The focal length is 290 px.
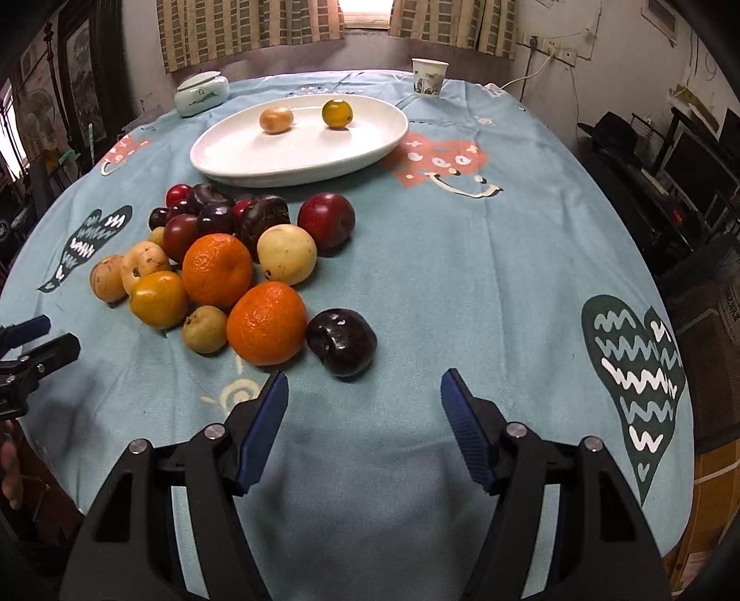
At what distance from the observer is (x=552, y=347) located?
15.1 centimetres

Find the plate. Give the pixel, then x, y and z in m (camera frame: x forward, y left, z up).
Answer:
(241, 161), at (0.273, 0.142, 0.161)

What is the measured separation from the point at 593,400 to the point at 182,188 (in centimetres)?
37.5

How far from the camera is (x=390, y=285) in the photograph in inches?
7.15

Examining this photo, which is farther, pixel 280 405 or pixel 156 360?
pixel 156 360

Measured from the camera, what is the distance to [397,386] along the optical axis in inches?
5.61

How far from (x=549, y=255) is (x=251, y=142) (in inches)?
14.10

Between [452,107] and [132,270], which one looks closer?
[132,270]

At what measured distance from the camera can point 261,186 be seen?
0.222 metres

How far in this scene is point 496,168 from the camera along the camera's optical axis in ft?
0.899

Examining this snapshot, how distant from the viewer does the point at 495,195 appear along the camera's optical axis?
0.245 metres

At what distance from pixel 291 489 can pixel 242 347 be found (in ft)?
0.243

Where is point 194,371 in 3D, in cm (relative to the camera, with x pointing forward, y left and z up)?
(14.1, 10.1, -4.0)

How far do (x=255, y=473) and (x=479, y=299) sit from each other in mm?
158

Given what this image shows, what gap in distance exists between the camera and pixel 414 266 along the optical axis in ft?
0.627

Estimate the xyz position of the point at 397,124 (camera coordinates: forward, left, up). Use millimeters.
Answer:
(282, -35, 207)

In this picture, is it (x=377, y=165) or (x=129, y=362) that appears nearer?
(x=129, y=362)

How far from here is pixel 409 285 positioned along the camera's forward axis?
182 mm
